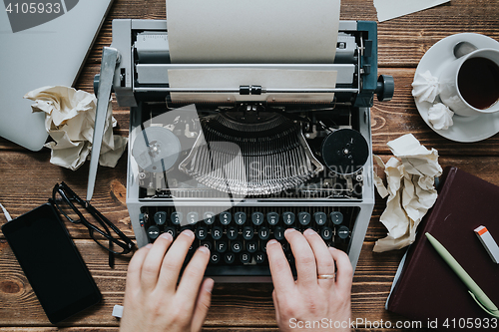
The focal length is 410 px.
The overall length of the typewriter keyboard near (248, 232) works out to 25.3 cm.
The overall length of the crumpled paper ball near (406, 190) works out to 14.8 cm.
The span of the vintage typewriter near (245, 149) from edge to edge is 33.0 cm.
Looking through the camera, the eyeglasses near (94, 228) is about 55.7 cm away.
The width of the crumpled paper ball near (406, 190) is 8.1 cm.
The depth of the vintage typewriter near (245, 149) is 49.6 cm.
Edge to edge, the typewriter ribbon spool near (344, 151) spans 5.1 cm.
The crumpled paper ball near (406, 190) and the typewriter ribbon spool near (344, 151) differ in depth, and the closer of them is the typewriter ribbon spool.
